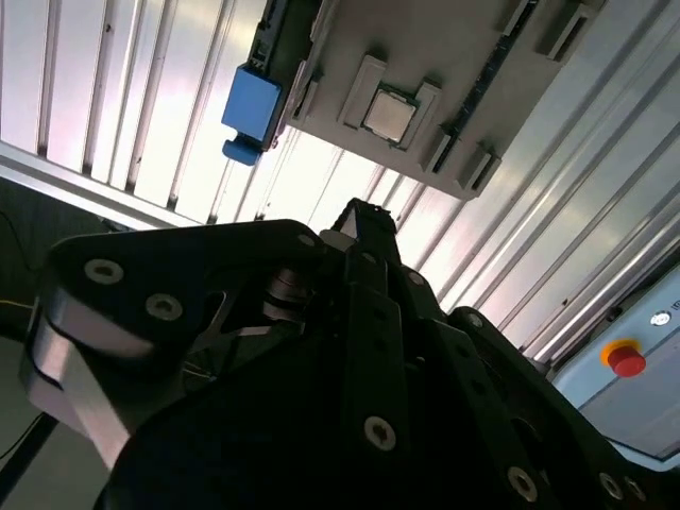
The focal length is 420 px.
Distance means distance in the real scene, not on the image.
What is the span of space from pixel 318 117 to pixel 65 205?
134.3 cm

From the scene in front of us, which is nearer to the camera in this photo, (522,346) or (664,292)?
(664,292)

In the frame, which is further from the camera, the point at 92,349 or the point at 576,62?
the point at 576,62

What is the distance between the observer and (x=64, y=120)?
0.360 metres

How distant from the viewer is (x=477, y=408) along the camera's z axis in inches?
3.04

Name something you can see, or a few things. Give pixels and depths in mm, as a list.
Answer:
- red stop button (627,361): 391 mm

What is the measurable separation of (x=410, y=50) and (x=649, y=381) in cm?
41.2

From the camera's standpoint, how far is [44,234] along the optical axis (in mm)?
1415

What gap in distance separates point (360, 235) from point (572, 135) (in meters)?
0.289

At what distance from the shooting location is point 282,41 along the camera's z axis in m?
0.179

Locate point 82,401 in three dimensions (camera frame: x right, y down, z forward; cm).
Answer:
(-4.3, 2.5, 7.0)

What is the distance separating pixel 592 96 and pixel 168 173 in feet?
1.186

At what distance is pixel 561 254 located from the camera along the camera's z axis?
404 millimetres

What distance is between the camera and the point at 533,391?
100mm

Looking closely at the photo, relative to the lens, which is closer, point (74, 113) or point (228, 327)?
point (228, 327)

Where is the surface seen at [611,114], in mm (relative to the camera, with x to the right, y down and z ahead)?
(219, -112, 334)

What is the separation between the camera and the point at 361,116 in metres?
0.331

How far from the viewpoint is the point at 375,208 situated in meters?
0.167
